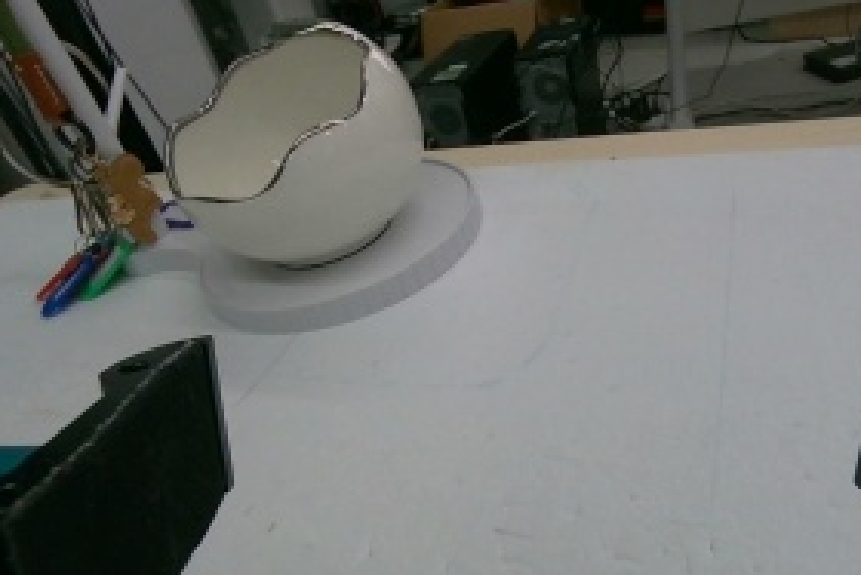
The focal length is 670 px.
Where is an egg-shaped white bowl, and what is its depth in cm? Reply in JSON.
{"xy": [296, 152], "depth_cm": 29.3}
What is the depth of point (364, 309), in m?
0.33
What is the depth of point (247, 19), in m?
2.78
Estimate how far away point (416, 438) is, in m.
0.26
